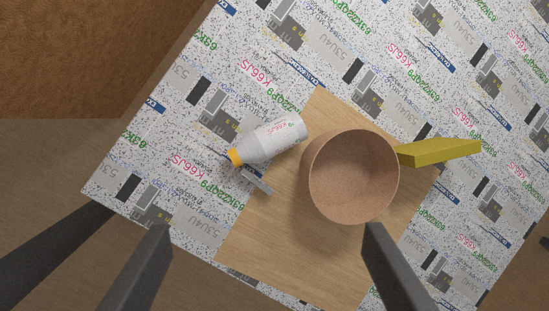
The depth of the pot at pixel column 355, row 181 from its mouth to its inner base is 7 centimeters.
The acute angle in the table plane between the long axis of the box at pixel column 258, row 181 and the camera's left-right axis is 40°.
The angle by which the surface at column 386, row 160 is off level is 86°.
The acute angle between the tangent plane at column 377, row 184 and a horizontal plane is 83°.
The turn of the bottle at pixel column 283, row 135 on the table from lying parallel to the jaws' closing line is 25°.
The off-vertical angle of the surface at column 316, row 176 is 90°.
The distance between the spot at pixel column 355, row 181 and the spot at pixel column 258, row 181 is 18 centimeters.
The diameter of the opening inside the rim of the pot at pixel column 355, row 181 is 15 centimeters.
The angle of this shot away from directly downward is 14°.
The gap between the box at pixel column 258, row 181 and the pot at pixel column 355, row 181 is 5 centimeters.
